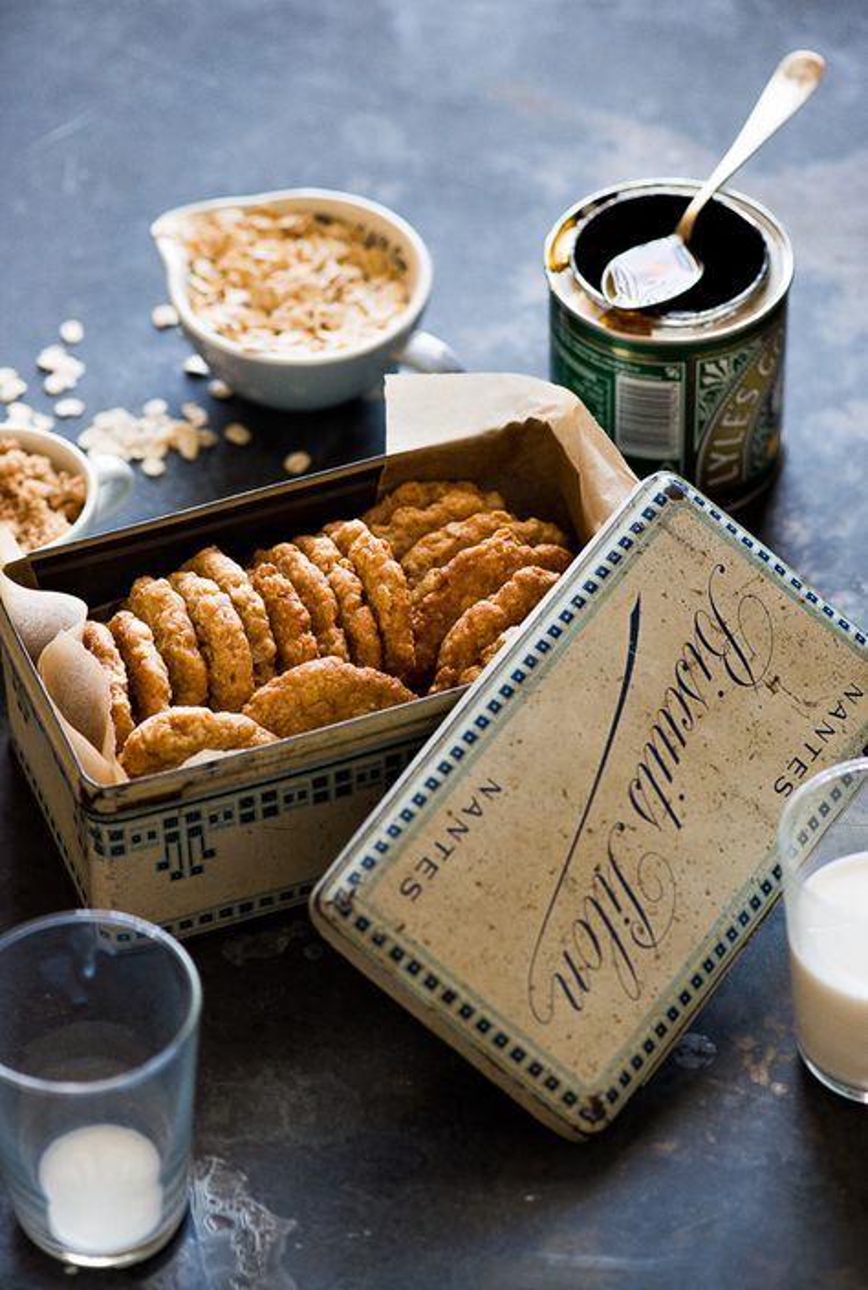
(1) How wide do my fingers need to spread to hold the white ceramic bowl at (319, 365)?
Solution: 0.106 m
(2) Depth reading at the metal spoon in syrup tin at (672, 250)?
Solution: 1.121 m
